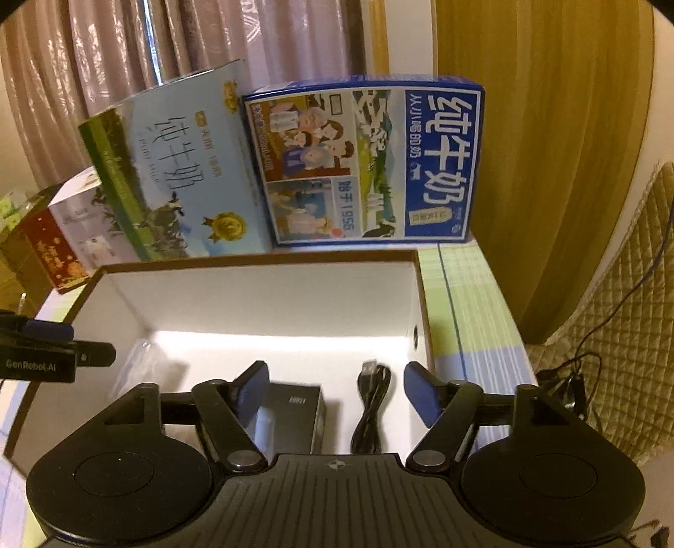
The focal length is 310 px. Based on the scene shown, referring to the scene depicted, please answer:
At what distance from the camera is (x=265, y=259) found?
26.7 cm

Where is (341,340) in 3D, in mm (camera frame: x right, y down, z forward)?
(6, 52, 334)

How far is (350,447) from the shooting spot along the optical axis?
248mm

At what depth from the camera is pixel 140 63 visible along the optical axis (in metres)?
0.841

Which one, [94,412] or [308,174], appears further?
[308,174]

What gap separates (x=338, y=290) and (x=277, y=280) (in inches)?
2.17

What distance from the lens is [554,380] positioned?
506mm

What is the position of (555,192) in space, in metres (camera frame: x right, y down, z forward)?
(0.424, -0.192, 0.478)

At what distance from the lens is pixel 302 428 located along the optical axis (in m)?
0.227

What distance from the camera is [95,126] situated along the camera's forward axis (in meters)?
0.257

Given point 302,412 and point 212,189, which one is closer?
point 302,412

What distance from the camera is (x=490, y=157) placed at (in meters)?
0.438

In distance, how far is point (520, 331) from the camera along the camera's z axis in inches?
30.40

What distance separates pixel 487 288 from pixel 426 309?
20.3 cm

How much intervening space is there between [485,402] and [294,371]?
0.836 ft

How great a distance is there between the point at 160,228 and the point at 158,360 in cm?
17.9

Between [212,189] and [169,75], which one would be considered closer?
[212,189]
